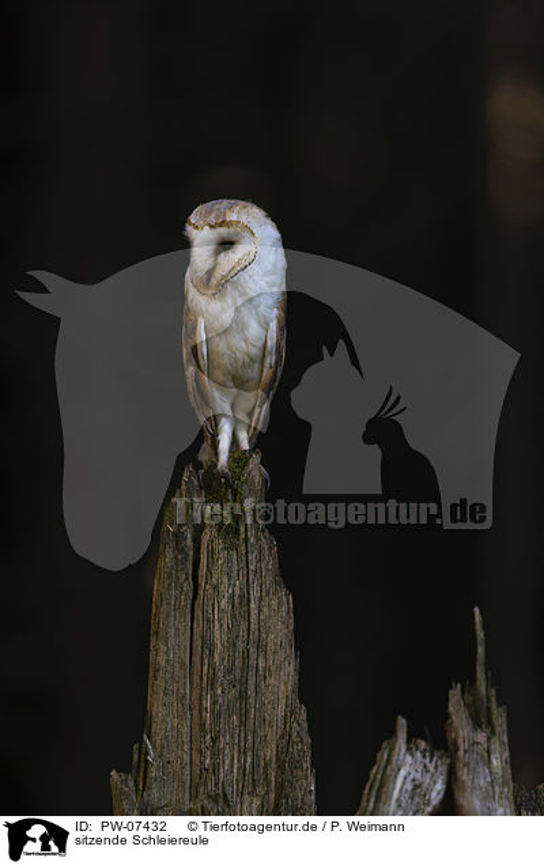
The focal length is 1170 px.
Measured along its longest side, the barn owl located at <233, 324> is about 1.1 ft.
The estimated width of the barn owl located at <233, 324> is 0.4 ft.
Seen from the camera, the barn owl located at <233, 324> lies at a depth of 4.5 ft.
